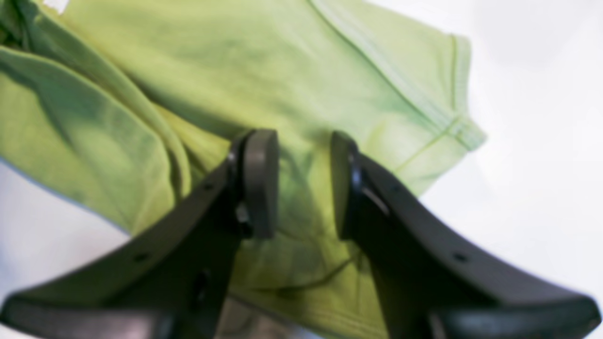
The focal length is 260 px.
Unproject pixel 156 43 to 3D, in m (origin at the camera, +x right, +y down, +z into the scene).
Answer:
(-0.069, -0.060, 0.121)

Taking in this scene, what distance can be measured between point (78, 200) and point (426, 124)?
0.168 meters

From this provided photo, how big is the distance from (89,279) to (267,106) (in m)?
0.090

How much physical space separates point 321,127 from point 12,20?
158 mm

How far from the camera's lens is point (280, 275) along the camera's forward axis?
4.46 inches

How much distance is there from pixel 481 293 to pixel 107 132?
0.148 m

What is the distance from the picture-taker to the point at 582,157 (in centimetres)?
14.9

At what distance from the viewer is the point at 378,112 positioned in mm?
122

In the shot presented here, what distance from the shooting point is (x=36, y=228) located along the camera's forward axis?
127mm

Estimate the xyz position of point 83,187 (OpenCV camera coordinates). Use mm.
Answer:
(-101, 8, 118)

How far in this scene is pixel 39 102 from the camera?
4.73 inches

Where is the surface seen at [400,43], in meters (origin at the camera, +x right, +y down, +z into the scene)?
(0.048, -0.061, 0.125)

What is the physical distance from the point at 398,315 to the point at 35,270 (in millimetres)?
168

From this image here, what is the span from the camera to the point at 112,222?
0.119m

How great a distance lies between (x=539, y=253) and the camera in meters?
0.142

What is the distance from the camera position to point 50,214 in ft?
0.419

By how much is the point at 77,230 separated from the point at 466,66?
8.27 inches

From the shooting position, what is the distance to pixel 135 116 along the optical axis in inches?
4.64
